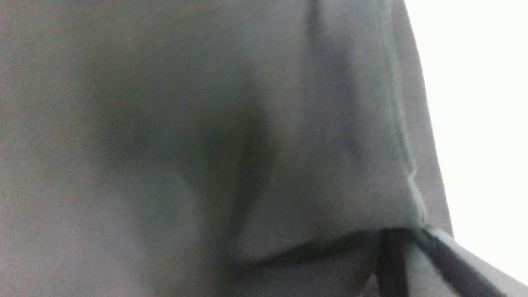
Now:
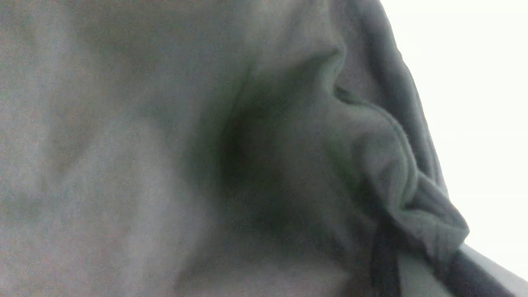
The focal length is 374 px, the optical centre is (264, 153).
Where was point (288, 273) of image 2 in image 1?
out of view
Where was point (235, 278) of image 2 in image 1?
out of view
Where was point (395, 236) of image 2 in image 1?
on the gripper
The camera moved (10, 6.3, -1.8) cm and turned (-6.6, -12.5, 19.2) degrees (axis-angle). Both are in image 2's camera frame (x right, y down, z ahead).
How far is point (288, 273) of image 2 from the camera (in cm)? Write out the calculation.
In image 1: out of view, so can't triangulate
Depth ≈ 14.9 cm
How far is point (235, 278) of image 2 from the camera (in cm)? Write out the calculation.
In image 1: out of view, so can't triangulate
Depth ≈ 15.0 cm
